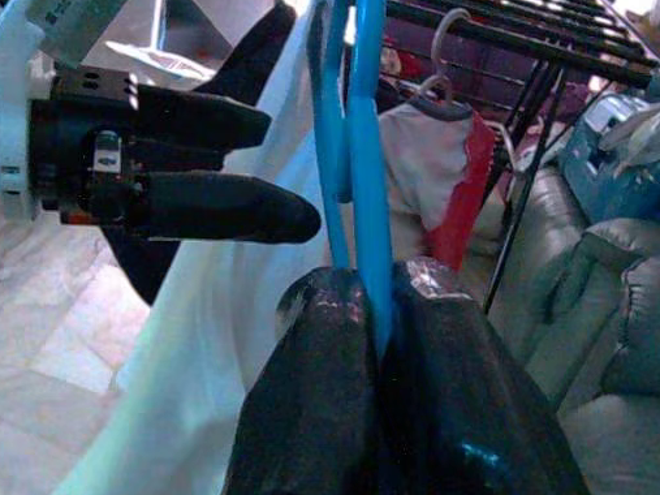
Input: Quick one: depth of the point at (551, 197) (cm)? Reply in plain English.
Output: The point at (551, 197) appears at a camera distance of 127.3 centimeters.
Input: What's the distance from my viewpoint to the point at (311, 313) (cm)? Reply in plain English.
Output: The depth of the point at (311, 313) is 7.3 centimeters.
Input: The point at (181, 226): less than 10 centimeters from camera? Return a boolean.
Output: False
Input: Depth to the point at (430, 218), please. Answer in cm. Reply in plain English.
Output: The point at (430, 218) sits 67.2 centimeters from the camera.
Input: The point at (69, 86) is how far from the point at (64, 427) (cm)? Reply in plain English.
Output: Straight-line distance, the point at (64, 427) to the point at (69, 86): 90.5 centimeters.
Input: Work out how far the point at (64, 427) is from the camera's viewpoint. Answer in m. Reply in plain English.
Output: The point at (64, 427) lies at roughly 0.922 meters from the camera.
